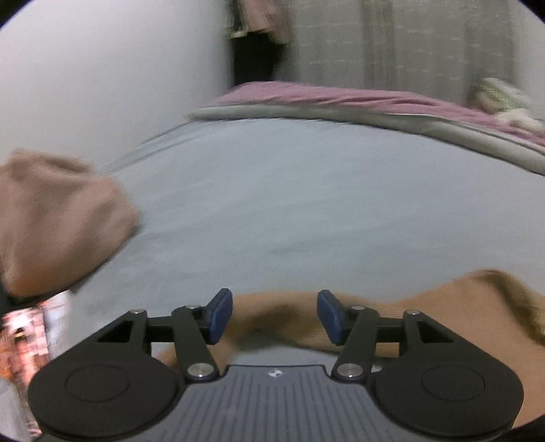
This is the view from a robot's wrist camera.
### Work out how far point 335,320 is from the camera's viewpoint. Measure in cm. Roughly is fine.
Approximately 10 centimetres.

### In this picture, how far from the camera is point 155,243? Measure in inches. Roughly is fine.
Approximately 14 inches.

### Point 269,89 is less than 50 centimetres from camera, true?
no

